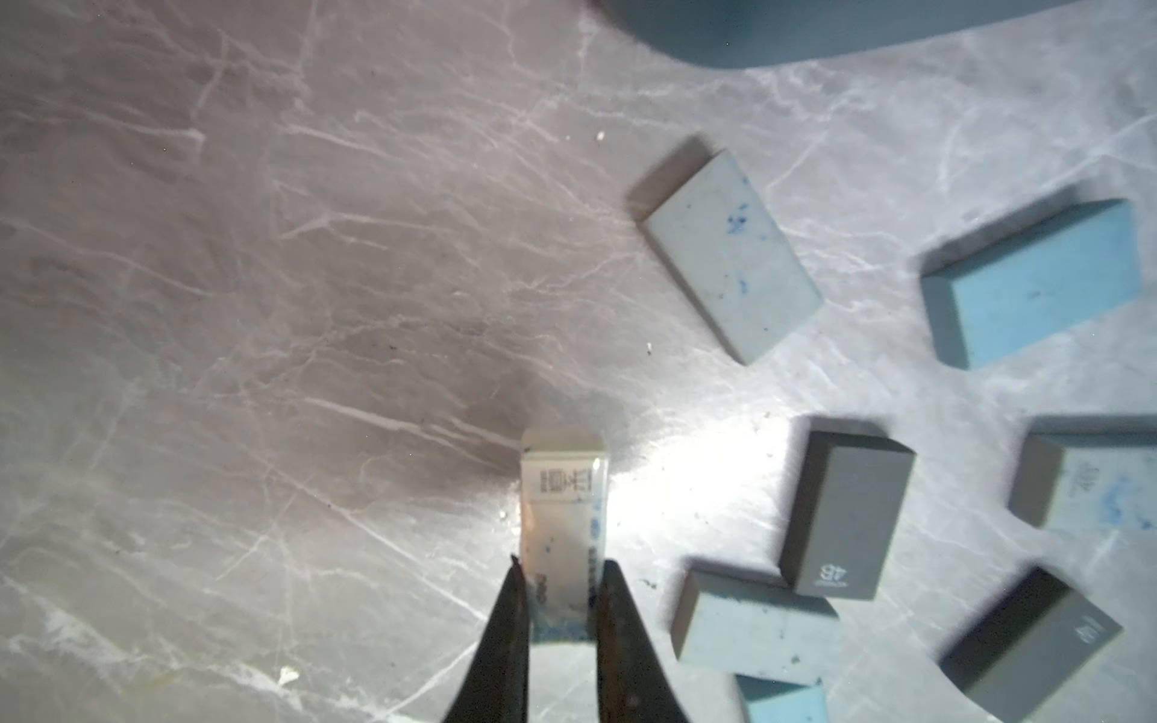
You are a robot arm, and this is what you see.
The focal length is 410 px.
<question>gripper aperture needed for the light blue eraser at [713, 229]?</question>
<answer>2.5 cm</answer>
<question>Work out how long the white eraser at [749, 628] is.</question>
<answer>4.6 cm</answer>
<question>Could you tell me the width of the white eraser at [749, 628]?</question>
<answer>2.7 cm</answer>
